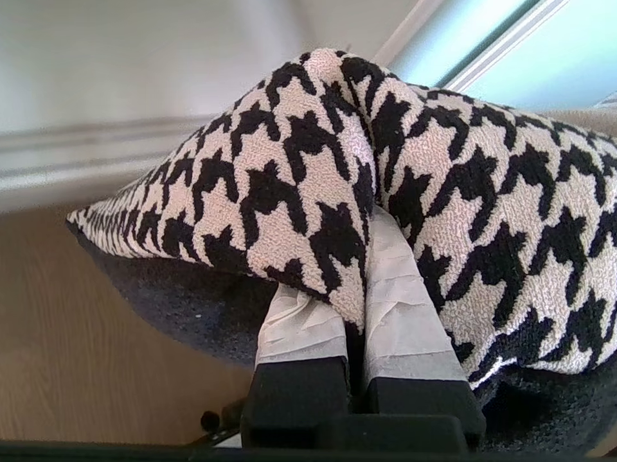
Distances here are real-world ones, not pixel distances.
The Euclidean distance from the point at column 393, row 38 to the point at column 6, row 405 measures 0.78 metres.
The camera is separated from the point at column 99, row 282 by 0.70 metres.
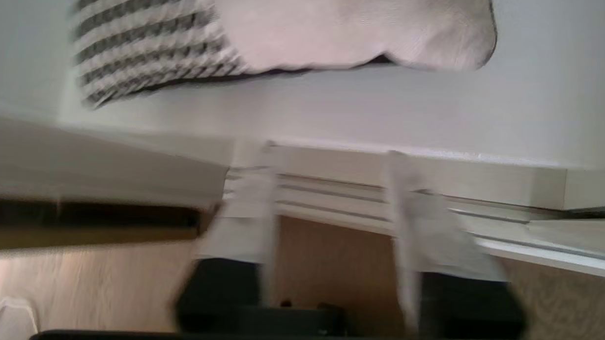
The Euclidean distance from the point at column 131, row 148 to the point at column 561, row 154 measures 0.63 metres.
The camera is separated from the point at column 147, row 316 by 1.07 metres.
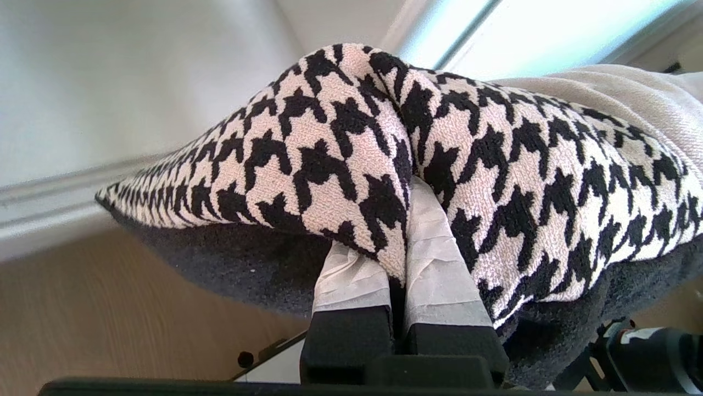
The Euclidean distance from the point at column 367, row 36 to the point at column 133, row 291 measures 0.66 metres.
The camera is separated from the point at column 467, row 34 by 0.73 metres.
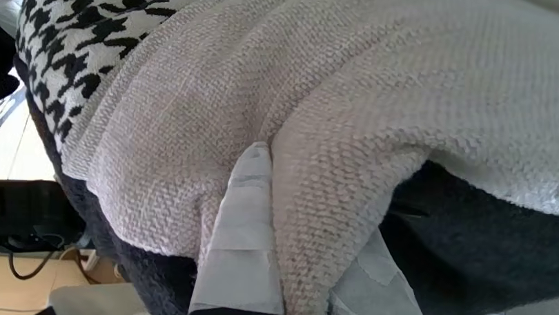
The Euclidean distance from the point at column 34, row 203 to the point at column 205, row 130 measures 0.54 metres.
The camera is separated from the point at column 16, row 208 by 0.56 metres.
